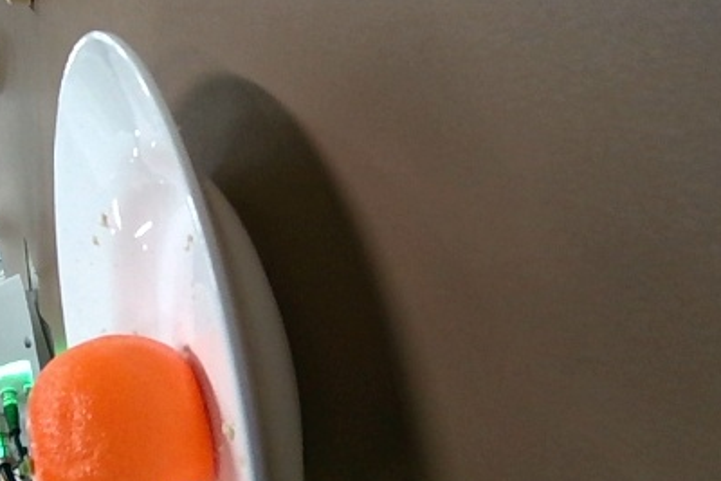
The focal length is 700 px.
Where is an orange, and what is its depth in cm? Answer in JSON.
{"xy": [121, 444], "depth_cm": 21.5}
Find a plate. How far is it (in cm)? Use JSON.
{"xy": [121, 202], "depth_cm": 26.9}
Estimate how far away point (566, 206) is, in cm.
10.0
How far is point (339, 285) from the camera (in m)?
0.163
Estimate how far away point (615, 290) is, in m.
0.095
